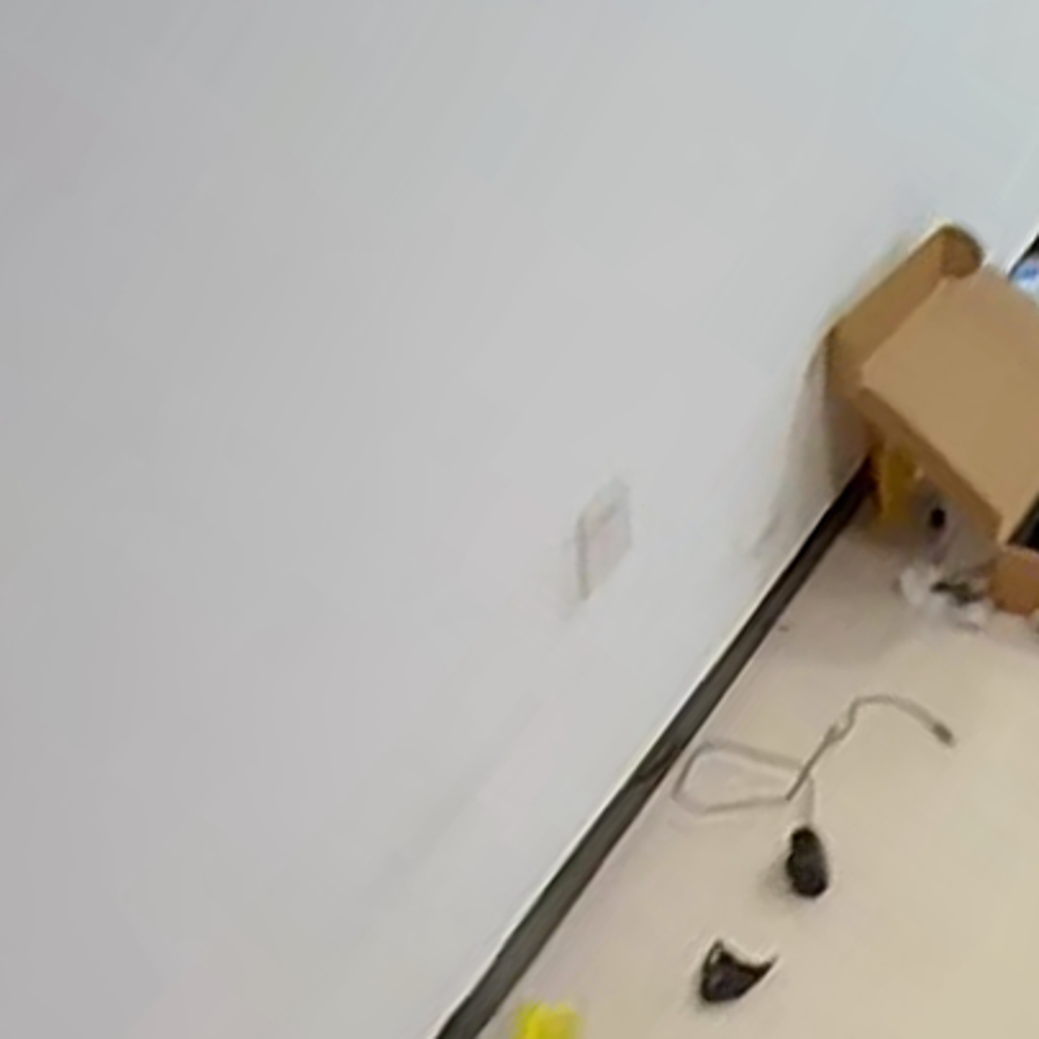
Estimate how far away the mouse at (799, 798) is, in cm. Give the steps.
Edge pixels: (939, 716), (788, 892)
Real size ≈ 22.9 cm
Apparent size = √((939 - 788)² + (892 - 716)²) = 232 px
Focal length ≈ 1790 px
Distance from the camera = focal length × real size / apparent size = 1790 × 22.9 / 232 = 176.7 cm
